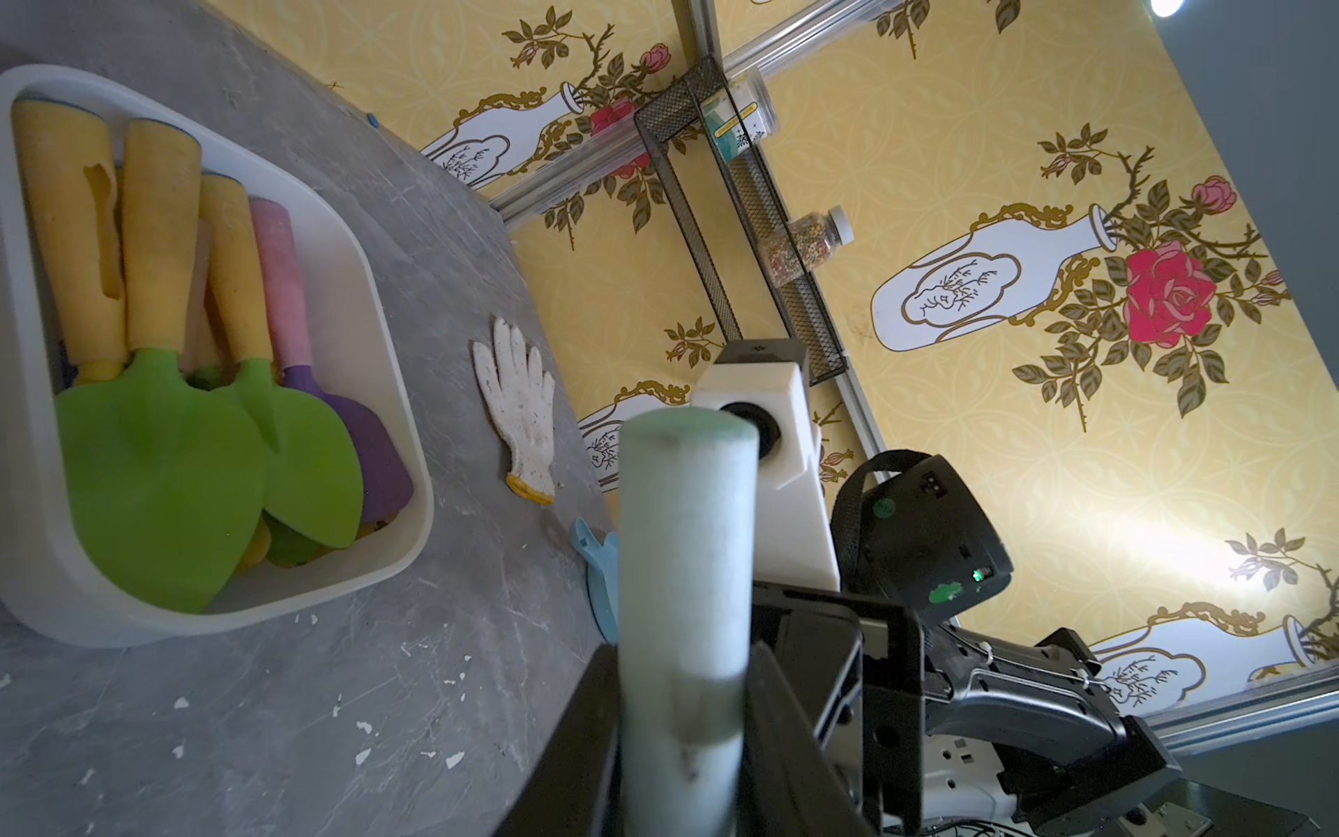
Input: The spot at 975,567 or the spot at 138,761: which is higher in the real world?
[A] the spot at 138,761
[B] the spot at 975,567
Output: [B]
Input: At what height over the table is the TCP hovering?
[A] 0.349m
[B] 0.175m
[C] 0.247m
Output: [C]
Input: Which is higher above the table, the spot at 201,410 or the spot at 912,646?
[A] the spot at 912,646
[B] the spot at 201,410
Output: [A]
